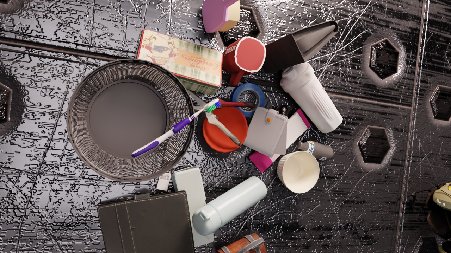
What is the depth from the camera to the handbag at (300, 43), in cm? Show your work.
Edges: (265, 59), (337, 33)
Real span across the line of sight ~ 19.8 cm
Span in the image = sqrt((337 - 265)**2 + (59 - 33)**2) = 77 px
Focal length ~ 320 px
Depth = focal length * real span / span in the image = 320 * 19.8 / 77 = 82.3 cm
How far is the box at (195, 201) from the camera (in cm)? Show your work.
Edges: (183, 168), (204, 244)
Real span across the line of sight ~ 20.1 cm
Span in the image = sqrt((204 - 183)**2 + (244 - 168)**2) = 79 px
Depth = focal length * real span / span in the image = 320 * 20.1 / 79 = 81.4 cm
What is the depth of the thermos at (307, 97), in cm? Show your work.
Edges: (289, 66), (332, 131)
Real span across the line of sight ~ 21.5 cm
Span in the image = sqrt((332 - 289)**2 + (131 - 66)**2) = 78 px
Depth = focal length * real span / span in the image = 320 * 21.5 / 78 = 88.2 cm
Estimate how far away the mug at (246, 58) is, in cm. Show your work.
Edges: (223, 70), (263, 43)
Real span across the line of sight ~ 12.2 cm
Span in the image = sqrt((263 - 223)**2 + (70 - 43)**2) = 48 px
Depth = focal length * real span / span in the image = 320 * 12.2 / 48 = 81.3 cm
